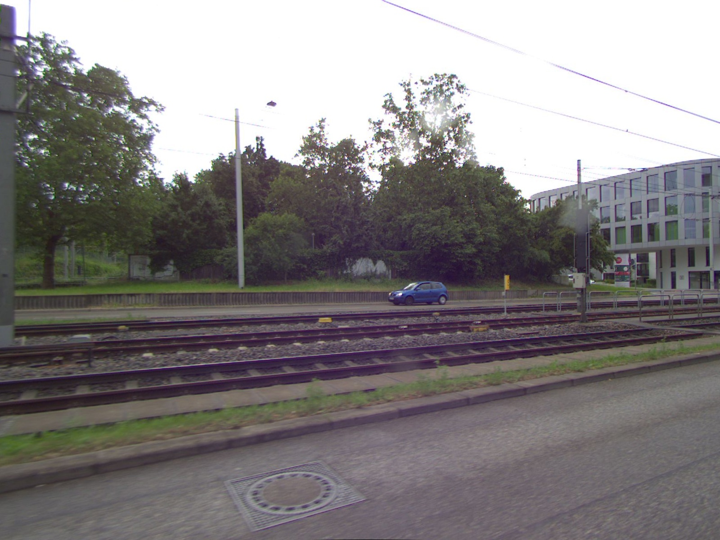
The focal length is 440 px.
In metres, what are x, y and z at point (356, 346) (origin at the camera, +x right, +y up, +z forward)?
(-0.08, -1.65, 9.94)

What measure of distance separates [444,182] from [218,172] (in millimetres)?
21021

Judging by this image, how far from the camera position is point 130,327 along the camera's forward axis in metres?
13.3

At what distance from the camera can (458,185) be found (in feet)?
145

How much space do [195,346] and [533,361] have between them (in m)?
7.06

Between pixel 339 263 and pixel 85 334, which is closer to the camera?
pixel 85 334

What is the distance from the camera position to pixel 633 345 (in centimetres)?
919

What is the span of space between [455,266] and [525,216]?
762cm

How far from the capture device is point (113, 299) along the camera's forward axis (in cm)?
2328

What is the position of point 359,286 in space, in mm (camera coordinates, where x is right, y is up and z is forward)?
(-5, -1039, 28524)

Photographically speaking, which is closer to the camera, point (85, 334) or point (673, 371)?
point (673, 371)

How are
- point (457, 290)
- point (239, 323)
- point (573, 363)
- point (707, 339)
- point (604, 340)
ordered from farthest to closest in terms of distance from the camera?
point (457, 290)
point (239, 323)
point (604, 340)
point (707, 339)
point (573, 363)

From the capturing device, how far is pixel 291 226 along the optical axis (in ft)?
103

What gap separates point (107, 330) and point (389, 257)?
78.7 feet

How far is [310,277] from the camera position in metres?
32.3

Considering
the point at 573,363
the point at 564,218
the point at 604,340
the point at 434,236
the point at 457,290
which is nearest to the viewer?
the point at 573,363

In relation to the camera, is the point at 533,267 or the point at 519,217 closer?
the point at 519,217

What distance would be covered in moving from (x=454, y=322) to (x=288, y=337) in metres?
5.27

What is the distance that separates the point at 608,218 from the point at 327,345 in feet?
247

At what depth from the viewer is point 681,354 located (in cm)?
787

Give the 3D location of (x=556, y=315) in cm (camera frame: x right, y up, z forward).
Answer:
(708, -157, 1578)

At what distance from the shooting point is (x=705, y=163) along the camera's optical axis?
203 ft

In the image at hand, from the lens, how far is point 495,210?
37.9 meters
